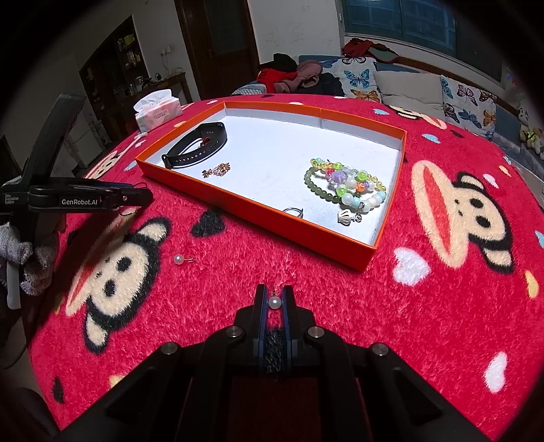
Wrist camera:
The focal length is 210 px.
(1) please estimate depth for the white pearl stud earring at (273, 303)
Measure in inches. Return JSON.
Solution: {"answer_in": 4.9}
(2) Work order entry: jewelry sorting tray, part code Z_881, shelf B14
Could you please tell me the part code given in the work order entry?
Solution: Z_881
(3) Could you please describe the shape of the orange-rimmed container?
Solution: It is rectangular, with low, straight sides and an open top.
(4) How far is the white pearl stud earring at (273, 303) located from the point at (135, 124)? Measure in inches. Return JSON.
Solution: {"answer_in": 113.6}
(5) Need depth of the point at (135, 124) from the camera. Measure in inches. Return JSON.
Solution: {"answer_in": 76.3}
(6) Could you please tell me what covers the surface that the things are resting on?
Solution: A red, fuzzy patterned blanket
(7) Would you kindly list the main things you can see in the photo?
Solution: Tray, bracelets, black band, pearl-topped jewelry, tissue pack, cushions, gripper
